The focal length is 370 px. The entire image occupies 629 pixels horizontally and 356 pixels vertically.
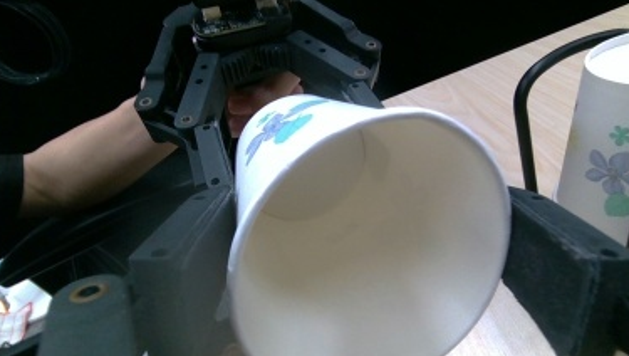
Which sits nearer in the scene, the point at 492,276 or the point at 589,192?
the point at 492,276

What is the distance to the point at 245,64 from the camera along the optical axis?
7.13 inches

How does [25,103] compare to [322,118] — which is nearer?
[322,118]

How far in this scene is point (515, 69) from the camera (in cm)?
44.3

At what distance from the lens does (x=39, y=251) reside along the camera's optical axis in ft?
1.323

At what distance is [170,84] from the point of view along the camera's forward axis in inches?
6.36

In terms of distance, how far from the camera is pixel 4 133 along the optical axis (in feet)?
2.589

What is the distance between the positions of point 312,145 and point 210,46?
5.15 inches

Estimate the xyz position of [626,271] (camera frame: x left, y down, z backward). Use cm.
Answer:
(-5.4, 1.6, -6.0)

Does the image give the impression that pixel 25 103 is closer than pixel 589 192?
No

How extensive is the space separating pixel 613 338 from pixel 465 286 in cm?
3.6

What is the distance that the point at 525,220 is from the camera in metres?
0.077

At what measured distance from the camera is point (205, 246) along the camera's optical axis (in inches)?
2.84

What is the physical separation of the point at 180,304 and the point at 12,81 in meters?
0.921

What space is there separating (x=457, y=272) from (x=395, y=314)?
2.1 centimetres

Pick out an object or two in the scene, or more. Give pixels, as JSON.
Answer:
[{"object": "cup", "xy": [369, 261]}]

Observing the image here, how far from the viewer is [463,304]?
95 millimetres

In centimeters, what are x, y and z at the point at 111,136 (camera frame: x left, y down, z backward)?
(19.0, -3.9, -35.0)
